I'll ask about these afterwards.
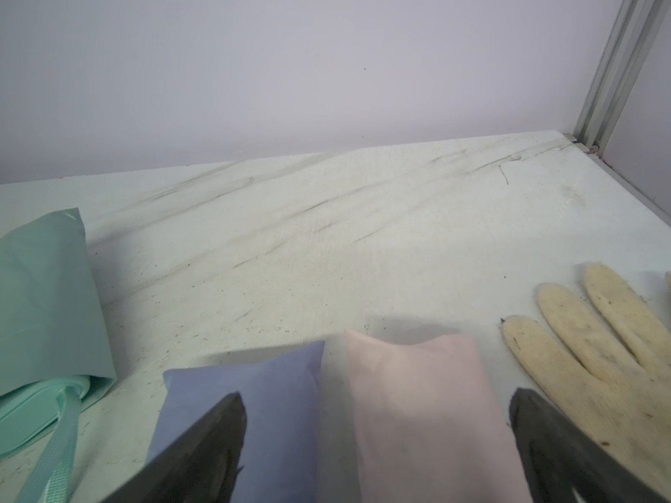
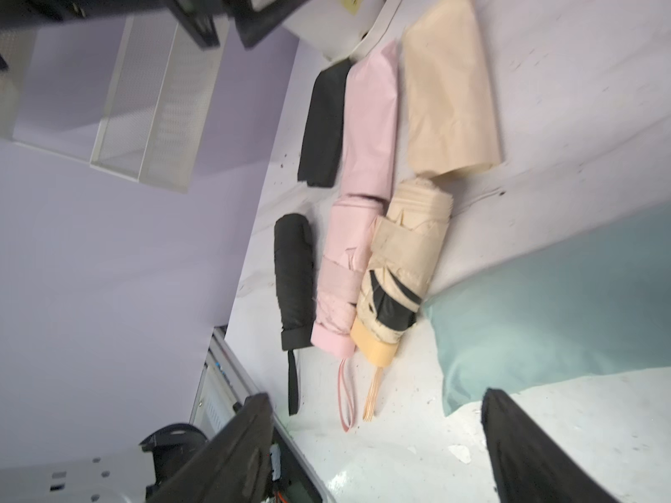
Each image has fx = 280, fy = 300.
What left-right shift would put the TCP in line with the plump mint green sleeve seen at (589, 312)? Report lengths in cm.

right 13.4 centimetres

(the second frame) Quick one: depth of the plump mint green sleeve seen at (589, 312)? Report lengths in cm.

17.8 centimetres

